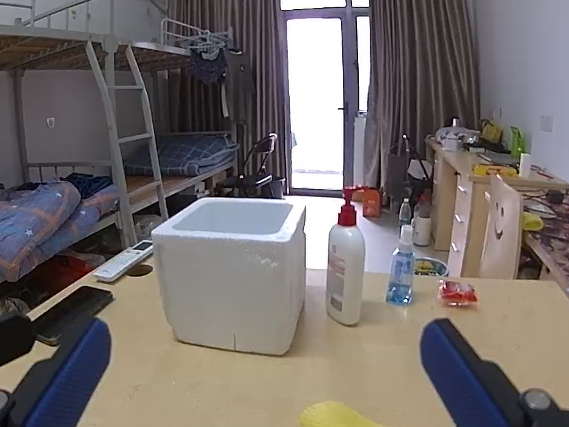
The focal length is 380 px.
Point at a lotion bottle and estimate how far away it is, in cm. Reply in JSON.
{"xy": [345, 270], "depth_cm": 49.4}
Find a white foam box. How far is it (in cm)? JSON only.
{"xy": [231, 273], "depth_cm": 43.4}
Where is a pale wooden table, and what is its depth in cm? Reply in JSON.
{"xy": [154, 414], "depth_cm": 35.5}
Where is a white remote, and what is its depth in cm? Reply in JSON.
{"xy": [125, 264], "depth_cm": 69.5}
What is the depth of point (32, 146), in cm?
245.6
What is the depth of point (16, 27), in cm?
124.0
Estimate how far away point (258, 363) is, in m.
0.448
